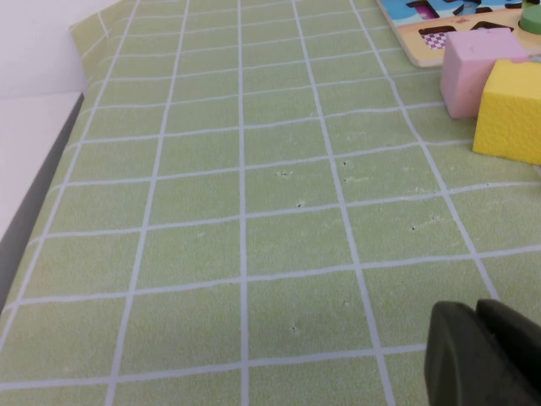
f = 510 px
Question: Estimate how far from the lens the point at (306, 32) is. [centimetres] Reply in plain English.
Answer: Around 40 centimetres.

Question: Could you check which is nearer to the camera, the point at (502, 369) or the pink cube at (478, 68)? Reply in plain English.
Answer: It looks like the point at (502, 369) is nearer.

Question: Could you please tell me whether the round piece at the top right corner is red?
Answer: No, the round piece at the top right corner is green.

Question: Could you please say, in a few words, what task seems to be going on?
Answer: Possibly handling coloured blocks

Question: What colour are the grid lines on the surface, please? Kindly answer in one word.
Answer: White

